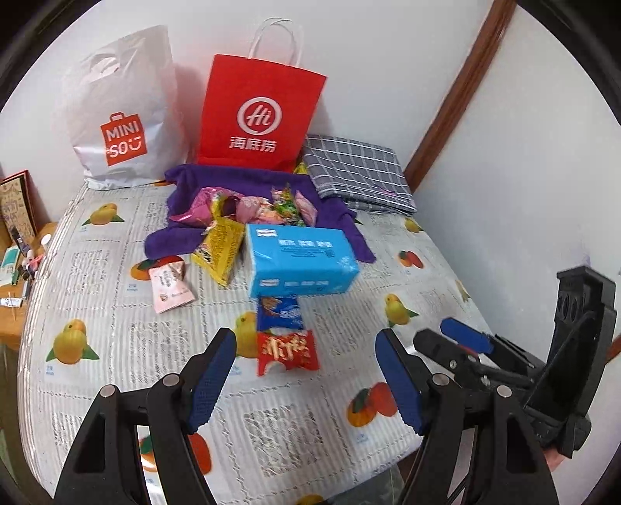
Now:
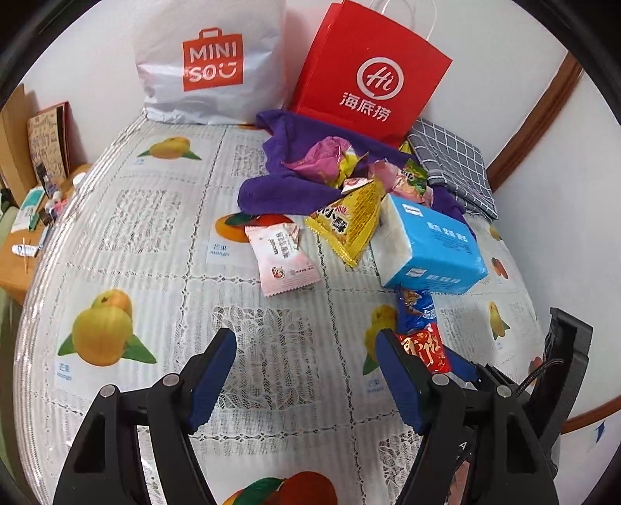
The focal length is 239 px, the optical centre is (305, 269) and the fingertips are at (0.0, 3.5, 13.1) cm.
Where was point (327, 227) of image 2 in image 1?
[203, 260]
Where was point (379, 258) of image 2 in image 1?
[246, 276]
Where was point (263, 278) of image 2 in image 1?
[155, 302]
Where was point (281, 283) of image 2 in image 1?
[165, 304]
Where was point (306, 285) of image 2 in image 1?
[183, 304]
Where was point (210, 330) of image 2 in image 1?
[128, 338]
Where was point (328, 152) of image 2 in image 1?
[202, 201]
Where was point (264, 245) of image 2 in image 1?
[157, 280]
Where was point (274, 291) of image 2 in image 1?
[162, 309]
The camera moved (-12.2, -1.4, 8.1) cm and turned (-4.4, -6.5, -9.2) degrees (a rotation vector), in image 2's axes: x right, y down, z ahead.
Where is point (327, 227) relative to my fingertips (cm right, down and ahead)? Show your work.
Same point in image 1: (203, 260)
Lens distortion: too large to triangulate
Depth by eye ≈ 23.7 cm
Right of the camera = (x - centre x) · depth / focal length = (327 - 305) · 23.7 / 239 = 2.2 cm
Down from the camera = (y - centre y) · depth / focal length = (227 - 269) · 23.7 / 239 = -4.2 cm
From the fingertips = (right, down, depth) - fingertips = (2.2, -4.2, 23.7) - (0.0, 3.5, 13.1) = (2.2, -7.7, 10.6) cm
Between the fingers? no
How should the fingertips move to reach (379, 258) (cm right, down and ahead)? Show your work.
Same point in image 1: (246, 276)
Lens distortion: small
Without the rotation = (246, 276) rotated by (4.4, 6.5, 9.2) degrees = (275, 251)
Shift in x = 275 - 379 = -104 px
Pixels from centre = 275 - 305 = -30 px
Depth = (focal length · move right - pixels from centre · move ahead) / shift = (239 · (-12.2) - (-30) · 8.1) / (-104) = (-2915.8 - (-243)) / (-104) = -2672.8 / (-104) = 25.7 cm
Right of the camera ≈ 8.2 cm
Down from the camera ≈ -1.2 cm
From the fingertips = (right, down, depth) - fingertips = (8.2, -1.2, 25.7) - (0.0, 3.5, 13.1) = (8.2, -4.7, 12.6) cm
Between the fingers? no
